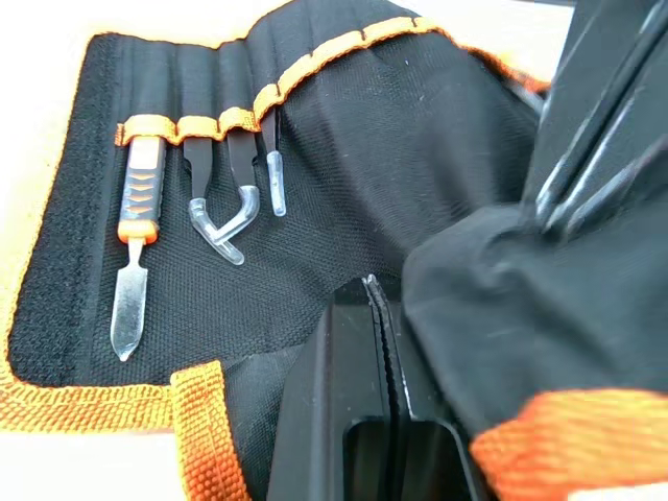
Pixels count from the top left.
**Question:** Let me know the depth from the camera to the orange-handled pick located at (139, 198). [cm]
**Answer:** 10.5 centimetres.

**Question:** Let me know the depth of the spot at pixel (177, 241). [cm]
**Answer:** 10.6 centimetres.

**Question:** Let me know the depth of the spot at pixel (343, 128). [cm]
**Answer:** 11.1 centimetres.

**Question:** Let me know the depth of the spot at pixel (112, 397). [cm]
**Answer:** 8.1 centimetres.

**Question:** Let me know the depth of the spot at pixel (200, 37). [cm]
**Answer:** 15.6 centimetres.

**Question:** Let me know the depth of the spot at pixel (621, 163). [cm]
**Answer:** 6.3 centimetres.

